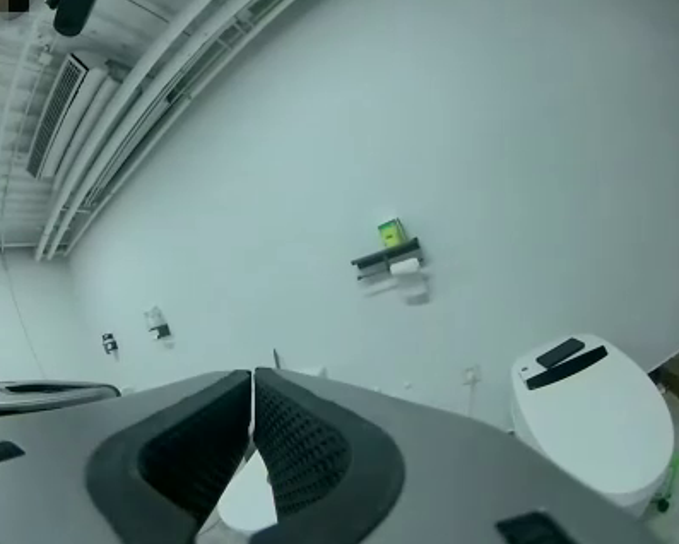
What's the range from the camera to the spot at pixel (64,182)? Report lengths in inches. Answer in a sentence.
The spot at pixel (64,182) has a depth from the camera of 52.5 inches.
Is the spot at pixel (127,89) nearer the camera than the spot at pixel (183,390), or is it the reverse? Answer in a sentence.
Depth-wise, of the spot at pixel (127,89) and the spot at pixel (183,390), the nearer is the spot at pixel (183,390).
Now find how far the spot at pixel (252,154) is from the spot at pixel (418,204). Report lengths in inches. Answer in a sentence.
Taking depth into account, the spot at pixel (418,204) and the spot at pixel (252,154) are 36.4 inches apart.
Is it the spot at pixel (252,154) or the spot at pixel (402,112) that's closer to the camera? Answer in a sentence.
Of the two, the spot at pixel (252,154) and the spot at pixel (402,112), the one nearest the camera is the spot at pixel (402,112).
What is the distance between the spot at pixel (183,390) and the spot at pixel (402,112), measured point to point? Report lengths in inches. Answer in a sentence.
From the spot at pixel (183,390) to the spot at pixel (402,112) it is 51.1 inches.
